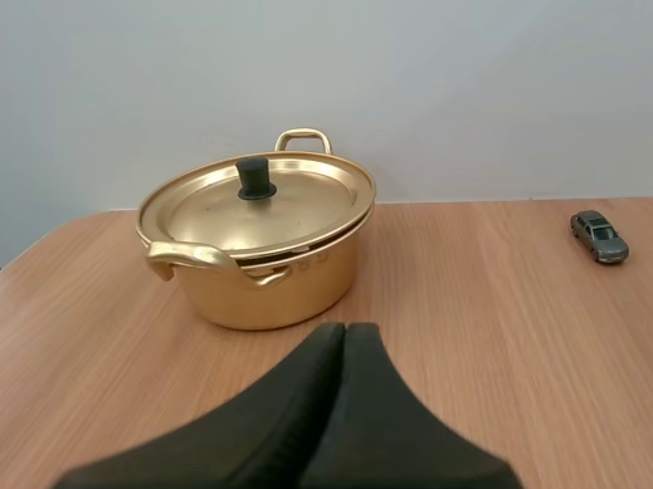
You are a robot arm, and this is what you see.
### Would sliding the black knob rightward in the image start closing the horizontal gap to the car?
a. no b. yes
b.

### Which side edge, left or right, would the car leave the frame through if it took the shortest horizontal path out?
a. left b. right
b.

